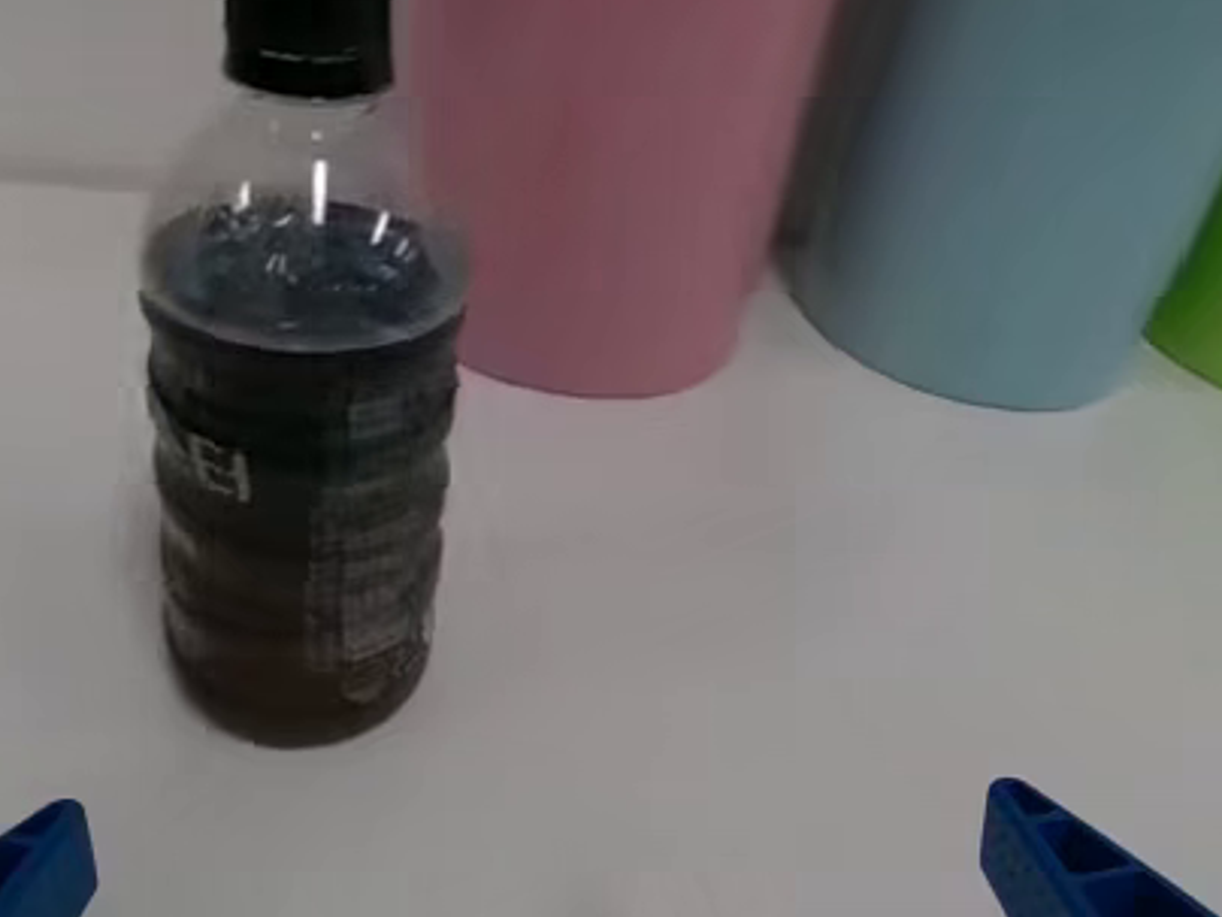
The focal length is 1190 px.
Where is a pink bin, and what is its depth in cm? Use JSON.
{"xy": [636, 16], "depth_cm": 36.9}
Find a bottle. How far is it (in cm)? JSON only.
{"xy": [300, 364], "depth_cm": 23.1}
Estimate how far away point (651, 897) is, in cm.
27.5
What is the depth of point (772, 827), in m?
0.30
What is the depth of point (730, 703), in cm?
33.4
